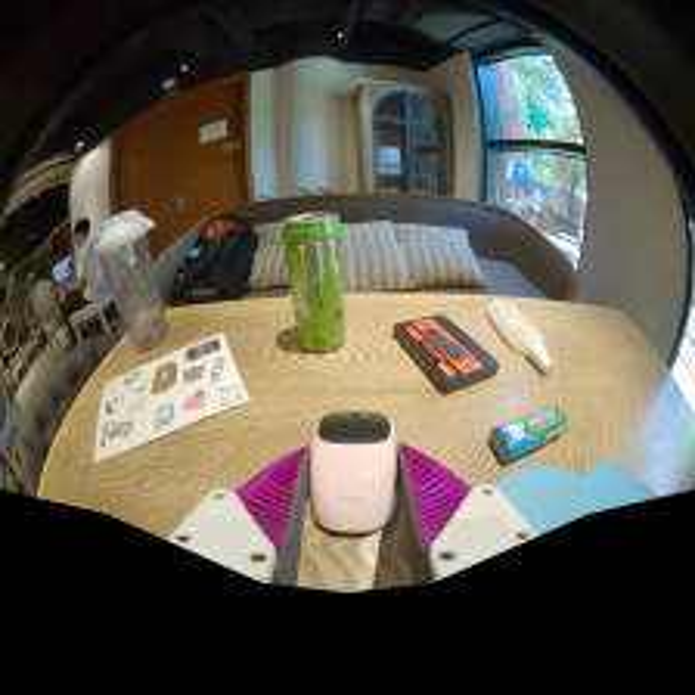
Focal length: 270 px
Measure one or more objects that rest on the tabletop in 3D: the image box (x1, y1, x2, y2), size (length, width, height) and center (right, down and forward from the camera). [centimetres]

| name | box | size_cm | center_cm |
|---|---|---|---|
| blue green gum pack | [487, 406, 568, 465] | [8.9, 2.8, 2.1] | [16.2, 7.9, 18.7] |

